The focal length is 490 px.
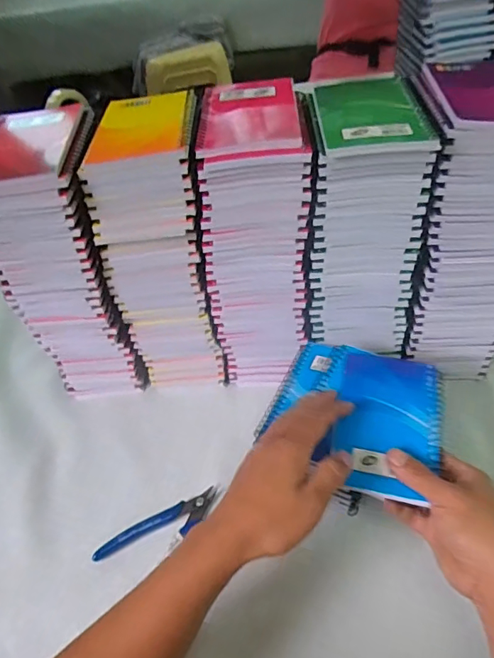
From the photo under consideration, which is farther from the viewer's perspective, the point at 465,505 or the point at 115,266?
the point at 115,266

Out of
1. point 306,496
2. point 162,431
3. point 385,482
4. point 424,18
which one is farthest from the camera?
point 424,18

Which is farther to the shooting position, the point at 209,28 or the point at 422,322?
the point at 209,28

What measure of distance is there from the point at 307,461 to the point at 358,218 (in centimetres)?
20.0

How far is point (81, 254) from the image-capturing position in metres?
0.426

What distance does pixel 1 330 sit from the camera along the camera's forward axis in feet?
2.185

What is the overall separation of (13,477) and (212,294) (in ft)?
0.925

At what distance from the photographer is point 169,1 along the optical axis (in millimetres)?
1987

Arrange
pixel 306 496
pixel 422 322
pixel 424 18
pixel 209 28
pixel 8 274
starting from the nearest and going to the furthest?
pixel 306 496, pixel 8 274, pixel 422 322, pixel 424 18, pixel 209 28

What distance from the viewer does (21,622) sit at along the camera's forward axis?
410mm

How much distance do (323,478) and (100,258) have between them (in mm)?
267

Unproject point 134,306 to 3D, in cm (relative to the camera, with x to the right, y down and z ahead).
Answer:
(-11.2, -2.2, 48.9)

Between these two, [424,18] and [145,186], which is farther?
[424,18]

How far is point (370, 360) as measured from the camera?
45.5cm

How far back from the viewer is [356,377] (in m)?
0.443

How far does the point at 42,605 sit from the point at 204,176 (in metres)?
0.382

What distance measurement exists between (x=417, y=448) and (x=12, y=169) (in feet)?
1.339

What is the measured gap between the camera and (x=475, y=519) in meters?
0.325

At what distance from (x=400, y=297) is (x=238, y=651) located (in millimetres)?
327

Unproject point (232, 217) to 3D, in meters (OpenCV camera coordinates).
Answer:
(-0.012, -0.093, 0.409)

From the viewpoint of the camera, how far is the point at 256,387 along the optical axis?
1.838ft

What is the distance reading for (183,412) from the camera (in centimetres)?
55.9

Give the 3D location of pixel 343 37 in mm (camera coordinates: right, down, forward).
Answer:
(244, -740, 1248)
